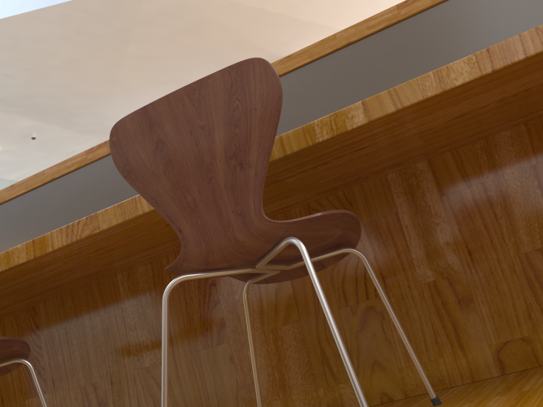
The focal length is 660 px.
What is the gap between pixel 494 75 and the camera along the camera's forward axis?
3.94 ft

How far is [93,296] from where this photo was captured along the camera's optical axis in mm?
2163

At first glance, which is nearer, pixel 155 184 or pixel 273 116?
pixel 273 116

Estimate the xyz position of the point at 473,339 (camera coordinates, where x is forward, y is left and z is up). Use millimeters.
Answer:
(1586, -491, -331)

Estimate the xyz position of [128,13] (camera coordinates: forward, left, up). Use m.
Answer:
(6.39, 1.38, 1.84)

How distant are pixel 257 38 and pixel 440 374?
6.08 metres

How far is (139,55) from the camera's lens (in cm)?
756

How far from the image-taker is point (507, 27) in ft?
5.47

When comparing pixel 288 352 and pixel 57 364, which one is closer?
pixel 288 352

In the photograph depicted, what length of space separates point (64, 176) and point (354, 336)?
1.20 meters

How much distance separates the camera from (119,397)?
2.07 meters

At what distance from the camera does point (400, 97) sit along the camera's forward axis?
1.27m

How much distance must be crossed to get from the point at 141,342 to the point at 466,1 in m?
1.37

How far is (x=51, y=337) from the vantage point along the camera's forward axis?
7.31 feet

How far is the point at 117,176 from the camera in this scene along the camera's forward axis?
2233mm

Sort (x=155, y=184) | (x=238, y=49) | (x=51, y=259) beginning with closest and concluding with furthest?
(x=155, y=184) → (x=51, y=259) → (x=238, y=49)

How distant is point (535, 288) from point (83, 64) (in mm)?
7177

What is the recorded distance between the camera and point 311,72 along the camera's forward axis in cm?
193

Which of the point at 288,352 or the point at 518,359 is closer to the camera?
the point at 518,359

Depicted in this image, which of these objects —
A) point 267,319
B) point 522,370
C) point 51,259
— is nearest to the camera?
point 522,370

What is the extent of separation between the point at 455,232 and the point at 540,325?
0.29m

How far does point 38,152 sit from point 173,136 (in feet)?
36.6

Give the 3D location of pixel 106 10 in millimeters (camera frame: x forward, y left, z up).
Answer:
(6304, 1571, 1848)
